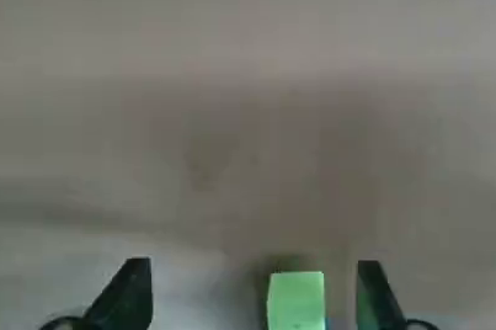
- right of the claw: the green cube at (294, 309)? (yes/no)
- Yes.
